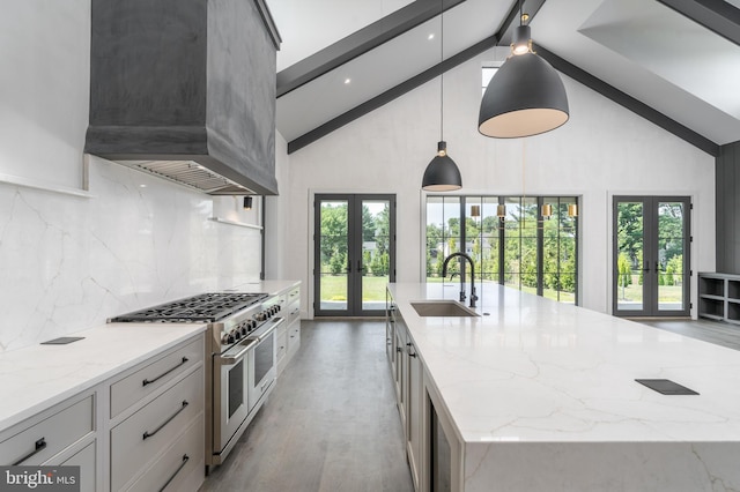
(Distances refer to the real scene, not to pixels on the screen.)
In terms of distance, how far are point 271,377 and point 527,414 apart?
2534 mm

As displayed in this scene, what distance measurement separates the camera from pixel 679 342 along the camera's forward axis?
158 cm

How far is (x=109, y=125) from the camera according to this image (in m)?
1.91

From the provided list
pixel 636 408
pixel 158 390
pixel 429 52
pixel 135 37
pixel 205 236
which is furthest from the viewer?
pixel 429 52

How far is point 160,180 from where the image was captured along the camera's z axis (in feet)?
8.34

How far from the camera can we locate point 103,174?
203 cm

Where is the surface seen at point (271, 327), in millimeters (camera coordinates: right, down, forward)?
(-788, 650, 2865)

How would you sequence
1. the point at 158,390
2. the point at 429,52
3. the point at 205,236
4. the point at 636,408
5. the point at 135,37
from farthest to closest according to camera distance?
1. the point at 429,52
2. the point at 205,236
3. the point at 135,37
4. the point at 158,390
5. the point at 636,408

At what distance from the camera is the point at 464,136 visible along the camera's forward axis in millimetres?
6445

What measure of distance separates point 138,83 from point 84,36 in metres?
0.37

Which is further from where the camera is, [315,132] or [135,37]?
[315,132]

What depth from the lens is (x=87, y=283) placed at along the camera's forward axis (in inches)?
75.0

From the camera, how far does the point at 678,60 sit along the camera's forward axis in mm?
5363

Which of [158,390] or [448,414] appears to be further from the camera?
[158,390]

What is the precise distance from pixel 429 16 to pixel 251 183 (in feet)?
12.1

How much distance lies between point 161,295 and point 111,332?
0.79 m

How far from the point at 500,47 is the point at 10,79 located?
6966mm

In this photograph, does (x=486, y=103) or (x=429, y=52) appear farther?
(x=429, y=52)

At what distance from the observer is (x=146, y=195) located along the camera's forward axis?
2.40 meters

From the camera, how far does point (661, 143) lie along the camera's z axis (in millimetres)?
6488

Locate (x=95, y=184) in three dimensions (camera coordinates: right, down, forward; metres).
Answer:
(-1.50, -0.34, 1.96)

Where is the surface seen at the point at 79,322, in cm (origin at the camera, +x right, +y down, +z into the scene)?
(-149, 39, 184)

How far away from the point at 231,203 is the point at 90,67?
215cm
